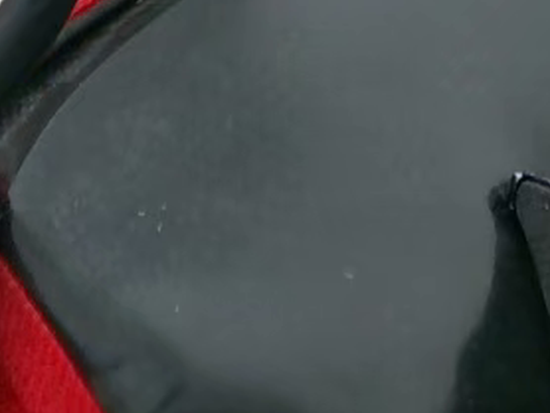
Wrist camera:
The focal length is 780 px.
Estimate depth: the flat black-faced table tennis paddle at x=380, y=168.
10.9cm
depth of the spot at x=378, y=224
10.7cm
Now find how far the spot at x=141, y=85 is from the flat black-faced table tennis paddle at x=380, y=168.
3.4cm
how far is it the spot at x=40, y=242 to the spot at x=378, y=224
4.4cm
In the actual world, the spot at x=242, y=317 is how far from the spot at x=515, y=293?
3.6cm
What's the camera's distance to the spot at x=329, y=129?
10.8cm
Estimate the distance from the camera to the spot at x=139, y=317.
9.7cm
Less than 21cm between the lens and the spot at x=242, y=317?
Yes
